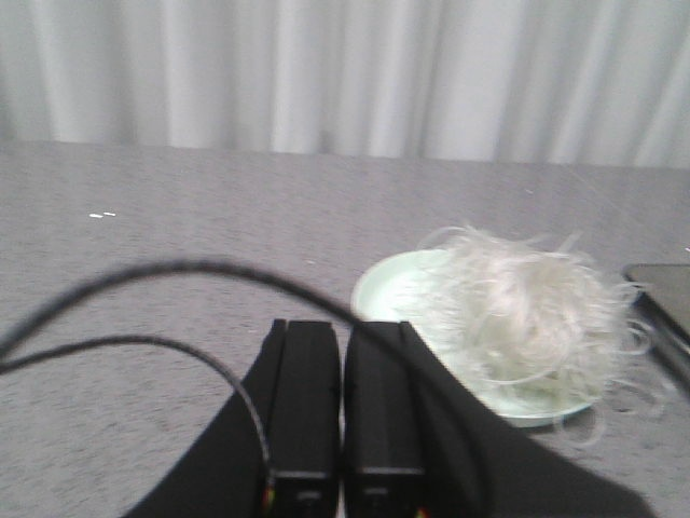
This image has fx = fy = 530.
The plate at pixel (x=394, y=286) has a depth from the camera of 437 millimetres.
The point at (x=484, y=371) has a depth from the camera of 332 millimetres.
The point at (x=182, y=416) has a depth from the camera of 313 millimetres.
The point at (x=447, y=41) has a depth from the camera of 673 millimetres.
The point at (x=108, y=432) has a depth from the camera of 299 millimetres.
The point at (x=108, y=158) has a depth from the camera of 621 millimetres.
